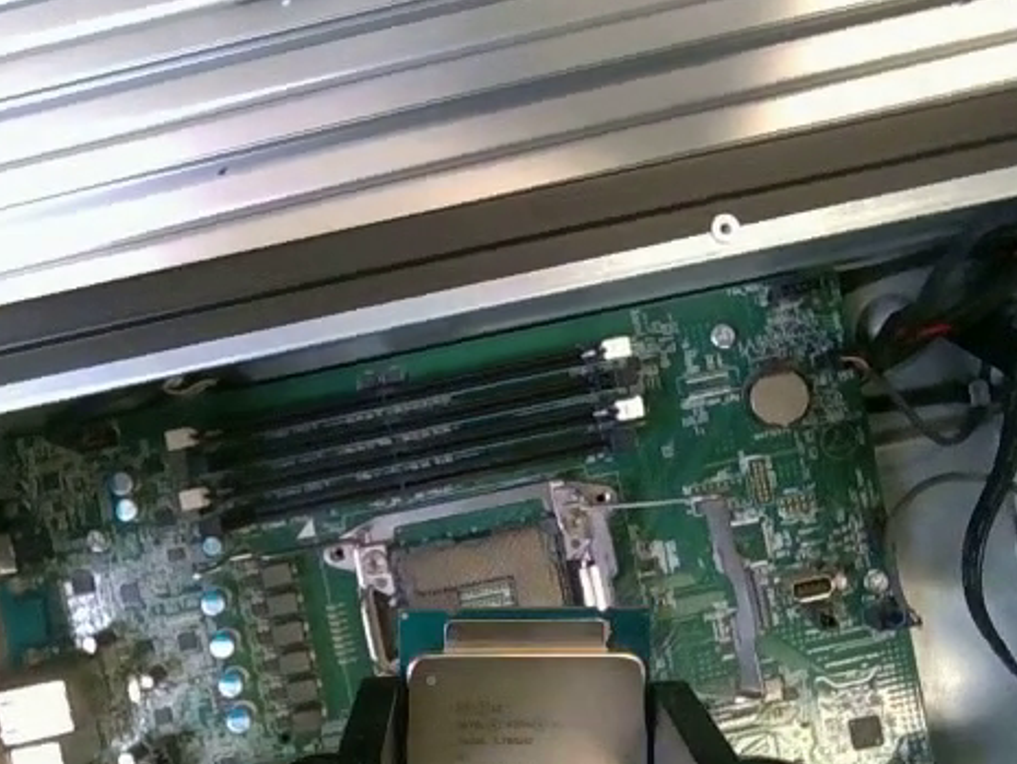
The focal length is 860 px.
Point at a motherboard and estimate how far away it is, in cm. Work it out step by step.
Pixel: (230, 543)
Endpoints: (91, 664), (880, 531)
Size in pixels = √((880 - 91)² + (664 - 531)²) = 800 px
Real size ≈ 28.2 cm
Distance = focal length · real size / size in pixels = 860 · 28.2 / 800 = 30.3 cm
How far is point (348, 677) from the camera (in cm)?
30.3
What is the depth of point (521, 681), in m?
0.14
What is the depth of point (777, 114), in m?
0.32
